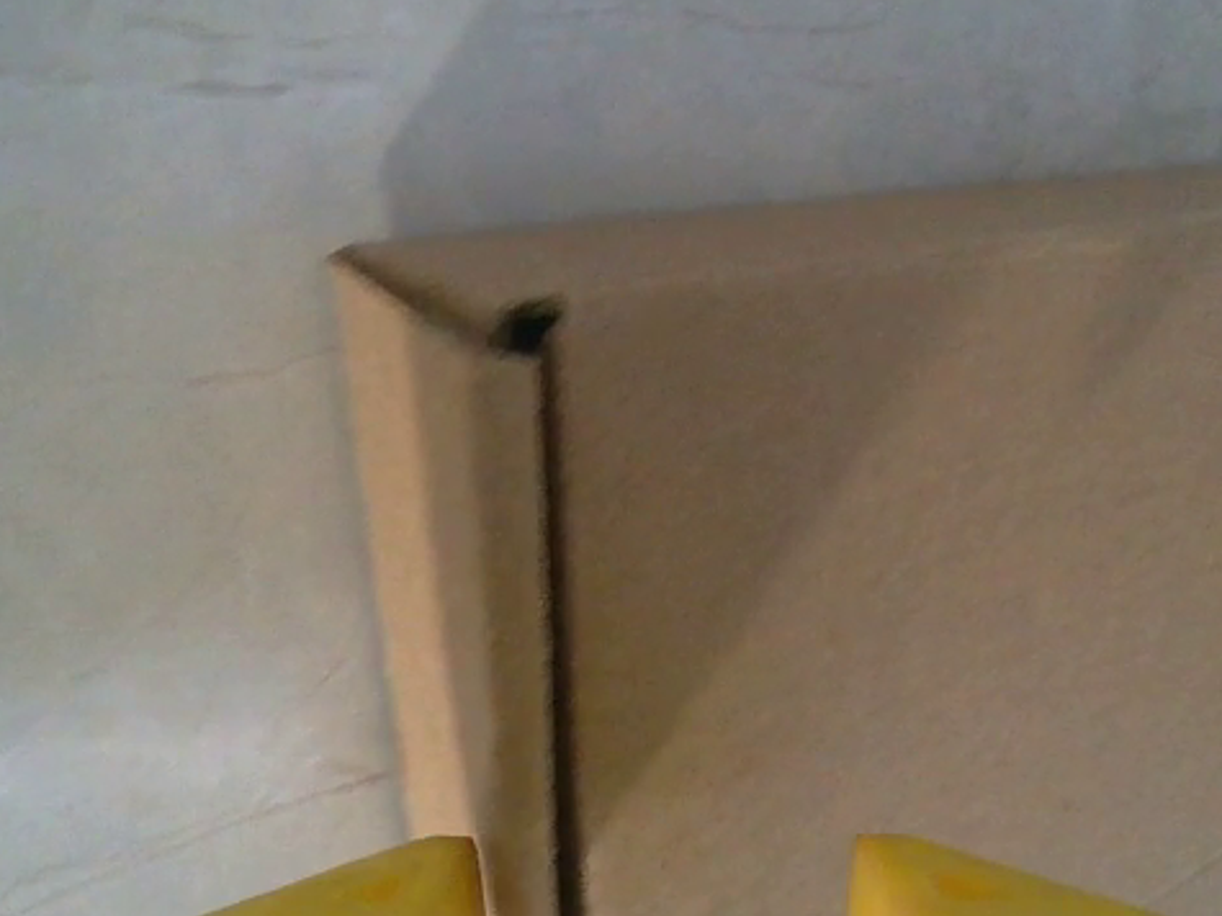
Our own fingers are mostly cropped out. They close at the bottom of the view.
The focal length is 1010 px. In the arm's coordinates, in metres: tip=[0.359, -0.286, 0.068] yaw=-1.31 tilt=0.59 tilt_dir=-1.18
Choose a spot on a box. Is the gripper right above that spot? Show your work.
Box: at (955, 533)
Spot straight below the gripper: (630, 853)
Offset right in the picture ~ 0.042 m
Offset up in the picture ~ 0.023 m
Picture right, in the arm's axes = (cos(yaw), sin(yaw)) = (cos(-1.31), sin(-1.31)) = (0.258, -0.966)
Picture up, in the arm's axes = (-sin(yaw), cos(yaw)) = (0.966, 0.258)
Move = offset right * picture right + offset up * picture up = 0.042 * (0.258, -0.966) + 0.023 * (0.966, 0.258) = (0.033, -0.035) m
Goal = tip + move = (0.359, -0.286) + (0.033, -0.035) = (0.392, -0.321) m
Distance to move = sqrt(0.033**2 + (-0.035)**2) = 0.048 m
Lined up (within 0.02 m)? 0.048 >= 0.02, so no
